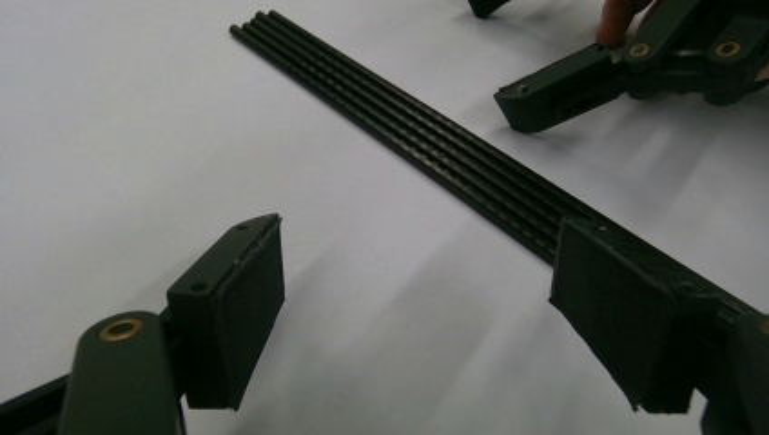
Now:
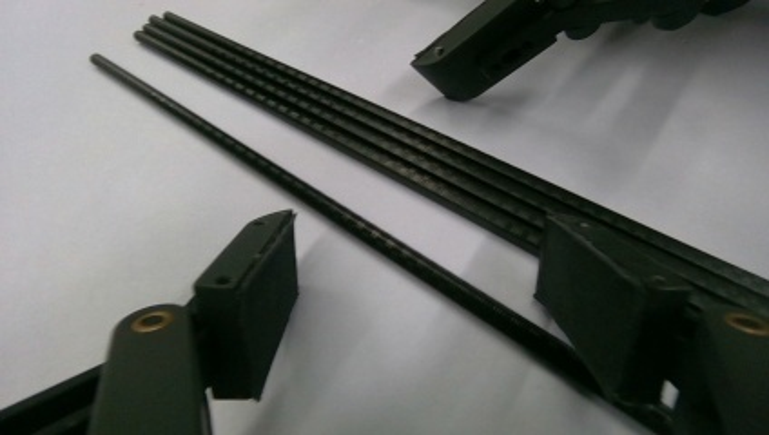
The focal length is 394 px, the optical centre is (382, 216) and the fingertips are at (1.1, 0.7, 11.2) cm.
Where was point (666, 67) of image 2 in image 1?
[691, 133]
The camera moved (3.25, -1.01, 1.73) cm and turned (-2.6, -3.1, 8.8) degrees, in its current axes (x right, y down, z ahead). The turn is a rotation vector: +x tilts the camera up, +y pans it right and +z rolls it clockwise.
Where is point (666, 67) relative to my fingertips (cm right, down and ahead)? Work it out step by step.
Match in image 1: (691, 133)
Lens distortion: small
With the camera's turn undone = (691, 133) rotated by (2.6, 3.1, -8.8) degrees = (713, 59)
Disparity in x = 713 − 666 = 47 px
Pixels from centre = 713 − 382 = 331 px
Depth = (focal length × move right − pixels from centre × move ahead) / disparity = (394 × 3.25 − 331 × 1.73) / 47 = (1280.5 − 572.63) / 47 = 707.87 / 47 = 15.1 cm
Right of the camera = (x − centre x) × depth / focal length = (666 − 382) × 15.1 / 394 = 10.9 cm
Down from the camera = (y − centre y) × depth / focal length = (67 − 216) × 15.1 / 394 = -5.7 cm
From the fingertips = (right, down, depth) − fingertips = (10.9, -5.7, 15.1) − (1.1, 0.7, 11.2) = (9.8, -6.4, 3.9) cm
Would the fingertips close on that exact spot? no
